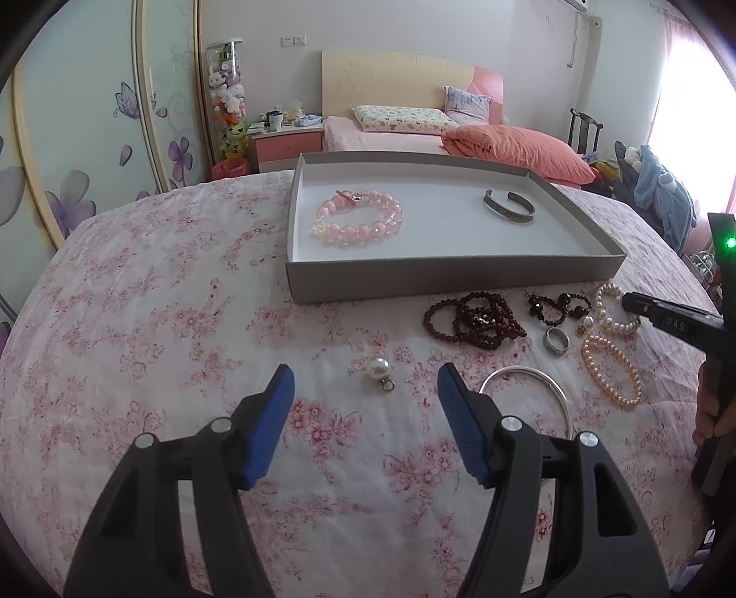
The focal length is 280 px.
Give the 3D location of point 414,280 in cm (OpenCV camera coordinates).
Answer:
(3.0, -1.2, 17.6)

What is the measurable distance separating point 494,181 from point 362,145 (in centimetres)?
116.7

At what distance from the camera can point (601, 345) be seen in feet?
0.53

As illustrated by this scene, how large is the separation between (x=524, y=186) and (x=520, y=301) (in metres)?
0.25

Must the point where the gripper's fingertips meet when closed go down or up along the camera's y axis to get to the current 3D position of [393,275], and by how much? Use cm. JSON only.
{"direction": "up", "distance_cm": 4.9}

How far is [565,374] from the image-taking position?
0.15 m

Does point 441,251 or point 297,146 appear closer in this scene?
point 441,251

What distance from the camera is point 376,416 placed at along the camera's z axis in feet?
0.43

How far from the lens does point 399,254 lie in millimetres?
219

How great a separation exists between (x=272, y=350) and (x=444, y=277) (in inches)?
4.55

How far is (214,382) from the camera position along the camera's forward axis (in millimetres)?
137

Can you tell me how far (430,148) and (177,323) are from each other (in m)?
1.51

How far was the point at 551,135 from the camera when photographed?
6.836 feet

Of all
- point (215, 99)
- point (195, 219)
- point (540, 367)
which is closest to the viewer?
point (540, 367)

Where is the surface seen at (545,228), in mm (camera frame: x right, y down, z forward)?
(208, -83, 274)

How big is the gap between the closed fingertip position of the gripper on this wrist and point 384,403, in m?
0.02

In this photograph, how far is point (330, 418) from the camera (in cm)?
13.0

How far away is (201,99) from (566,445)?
2299 mm

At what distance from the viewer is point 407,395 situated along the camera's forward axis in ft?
0.46

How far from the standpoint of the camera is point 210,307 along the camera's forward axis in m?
0.17

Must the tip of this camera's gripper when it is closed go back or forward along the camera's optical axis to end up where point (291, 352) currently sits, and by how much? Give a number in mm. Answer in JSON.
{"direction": "forward", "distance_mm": 24}

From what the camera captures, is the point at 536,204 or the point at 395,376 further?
the point at 536,204

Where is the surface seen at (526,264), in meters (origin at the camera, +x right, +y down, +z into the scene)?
(0.115, -0.025, 0.180)

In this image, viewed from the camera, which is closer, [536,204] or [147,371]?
[147,371]

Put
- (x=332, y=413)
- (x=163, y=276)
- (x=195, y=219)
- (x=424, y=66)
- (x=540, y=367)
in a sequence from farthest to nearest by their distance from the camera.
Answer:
1. (x=424, y=66)
2. (x=195, y=219)
3. (x=163, y=276)
4. (x=540, y=367)
5. (x=332, y=413)

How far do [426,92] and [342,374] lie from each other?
2254mm

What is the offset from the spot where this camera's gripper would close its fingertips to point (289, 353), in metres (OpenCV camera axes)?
(-0.044, -0.005, 0.024)
